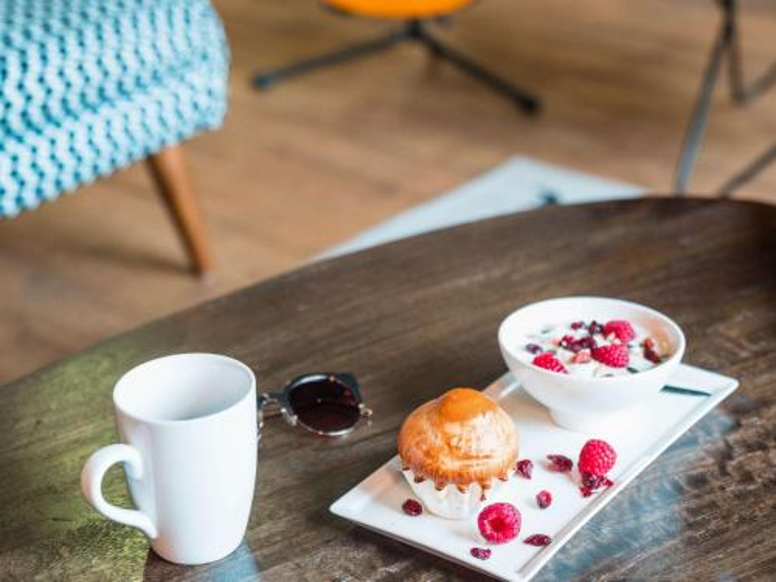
From the viewpoint of this photo, the raspberry at (x=498, y=522) is 113.6 cm away.
Of the two, point (x=630, y=239) and the white ceramic mug, the farther is point (x=630, y=239).
Of point (x=5, y=194) and the glazed muffin, the lower depth value goes to the glazed muffin.
From where the picture was taken, the sunglasses are about 127.1 cm away.
In camera coordinates, the white bowl has a depth of 119.8 cm.
In this image, the depth of point (x=620, y=472) is roughly 119.4 cm.
The 3D distance between the white ceramic mug at (x=183, y=455) and the raspberry at (x=498, y=522) comes to 20.3 cm.
The scene depth at point (x=739, y=449) is 121.7 cm.
